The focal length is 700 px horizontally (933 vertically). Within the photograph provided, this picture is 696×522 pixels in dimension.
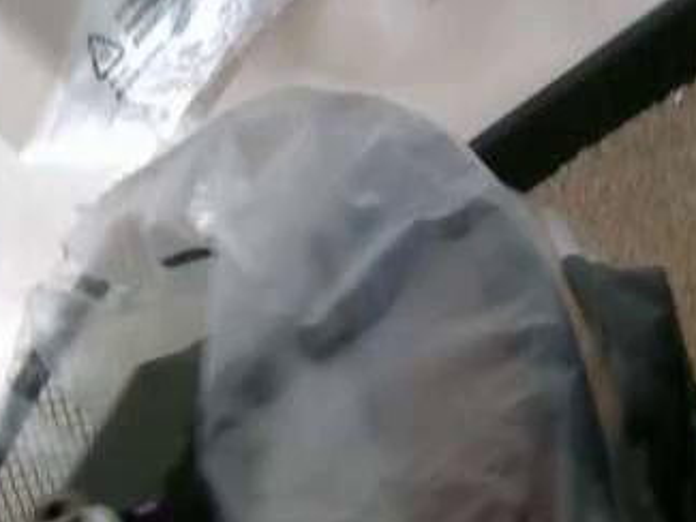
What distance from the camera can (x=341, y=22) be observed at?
0.43 meters

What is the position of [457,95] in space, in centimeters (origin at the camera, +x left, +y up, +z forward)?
(-7.3, 8.1, 45.8)

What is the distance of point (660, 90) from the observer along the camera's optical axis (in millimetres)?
436

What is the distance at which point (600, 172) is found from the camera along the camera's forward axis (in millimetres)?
455

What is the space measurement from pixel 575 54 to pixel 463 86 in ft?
0.24

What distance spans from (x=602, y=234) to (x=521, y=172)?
0.237 feet

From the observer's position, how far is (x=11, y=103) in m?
0.39

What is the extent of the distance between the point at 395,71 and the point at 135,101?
15.4 cm

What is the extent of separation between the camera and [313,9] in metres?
0.42

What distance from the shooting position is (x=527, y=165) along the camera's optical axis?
480 millimetres

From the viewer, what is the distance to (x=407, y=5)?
42.0 centimetres

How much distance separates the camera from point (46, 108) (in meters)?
0.40

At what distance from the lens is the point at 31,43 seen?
38.3 centimetres

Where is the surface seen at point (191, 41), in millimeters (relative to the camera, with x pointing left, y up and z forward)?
(84, 89, 403)

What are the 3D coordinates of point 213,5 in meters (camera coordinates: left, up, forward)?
(0.072, 0.104, 0.401)

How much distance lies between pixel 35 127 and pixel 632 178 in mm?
352

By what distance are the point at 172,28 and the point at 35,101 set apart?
0.250ft
